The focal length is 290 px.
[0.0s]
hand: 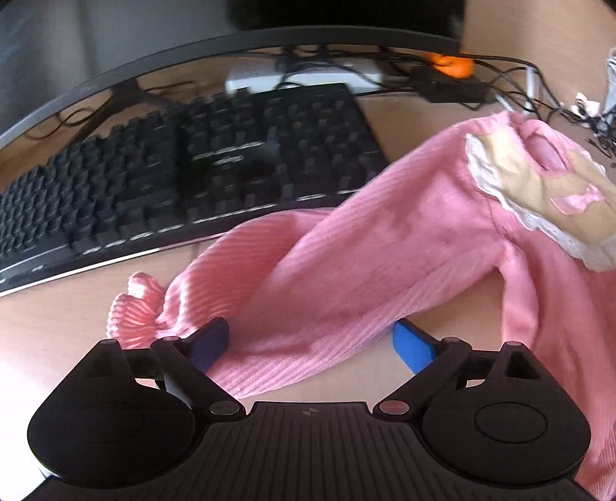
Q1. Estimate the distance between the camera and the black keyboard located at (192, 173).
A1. 18.0 cm

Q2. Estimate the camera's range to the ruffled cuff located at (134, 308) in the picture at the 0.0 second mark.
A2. 13.6 cm

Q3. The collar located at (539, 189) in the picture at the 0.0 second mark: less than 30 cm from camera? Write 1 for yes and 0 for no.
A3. 1

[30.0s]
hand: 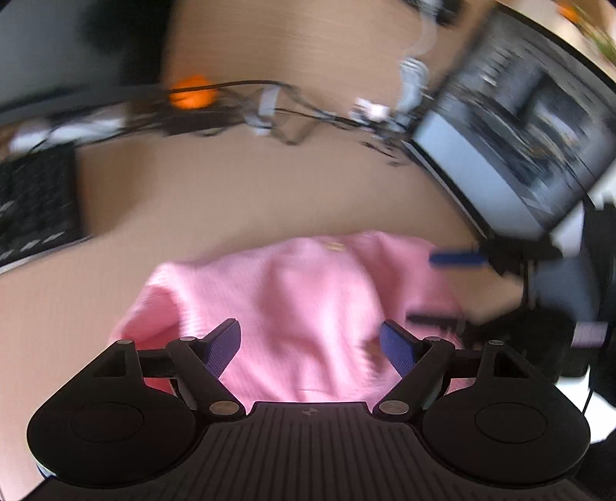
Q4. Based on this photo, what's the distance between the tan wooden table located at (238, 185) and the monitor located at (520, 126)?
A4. 50.9 cm

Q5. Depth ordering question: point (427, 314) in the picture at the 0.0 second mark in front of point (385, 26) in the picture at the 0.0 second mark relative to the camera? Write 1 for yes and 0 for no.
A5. 1

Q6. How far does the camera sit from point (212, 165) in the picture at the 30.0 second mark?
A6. 35.7 cm

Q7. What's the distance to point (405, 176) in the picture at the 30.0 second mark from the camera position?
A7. 52.2 cm

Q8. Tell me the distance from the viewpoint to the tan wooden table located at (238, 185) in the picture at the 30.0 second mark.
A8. 35.0 cm

